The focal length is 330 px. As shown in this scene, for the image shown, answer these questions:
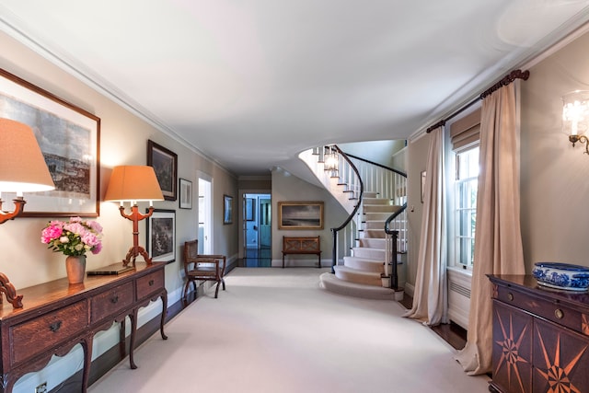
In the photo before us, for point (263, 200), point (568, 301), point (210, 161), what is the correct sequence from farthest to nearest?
1. point (263, 200)
2. point (210, 161)
3. point (568, 301)

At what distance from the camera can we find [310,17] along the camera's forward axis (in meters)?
2.01

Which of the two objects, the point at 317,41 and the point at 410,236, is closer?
the point at 317,41

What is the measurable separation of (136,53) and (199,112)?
1484mm

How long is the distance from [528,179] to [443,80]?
1120mm

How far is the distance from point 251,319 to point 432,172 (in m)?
2.88

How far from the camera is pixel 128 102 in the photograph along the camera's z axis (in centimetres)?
349

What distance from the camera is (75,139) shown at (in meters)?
2.72

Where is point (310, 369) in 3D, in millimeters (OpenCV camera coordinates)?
(136, 1460, 2805)

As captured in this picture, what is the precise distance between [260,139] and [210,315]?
2.73 metres

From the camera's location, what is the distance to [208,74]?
2834 millimetres

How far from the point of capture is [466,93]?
330 centimetres

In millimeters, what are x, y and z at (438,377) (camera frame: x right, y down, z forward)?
(1147, 1444, 2646)

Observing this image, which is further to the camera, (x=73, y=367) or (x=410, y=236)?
(x=410, y=236)

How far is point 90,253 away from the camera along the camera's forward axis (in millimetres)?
2908

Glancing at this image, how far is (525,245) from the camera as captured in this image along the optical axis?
2.60 m

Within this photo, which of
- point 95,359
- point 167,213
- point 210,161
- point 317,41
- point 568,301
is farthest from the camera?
point 210,161

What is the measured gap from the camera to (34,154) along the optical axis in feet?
5.45

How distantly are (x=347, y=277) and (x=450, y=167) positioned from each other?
8.86 ft

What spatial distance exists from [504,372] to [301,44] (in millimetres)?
2635

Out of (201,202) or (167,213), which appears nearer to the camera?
(167,213)

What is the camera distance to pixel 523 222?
262 cm

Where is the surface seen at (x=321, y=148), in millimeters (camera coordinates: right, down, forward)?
(603, -1063, 7383)
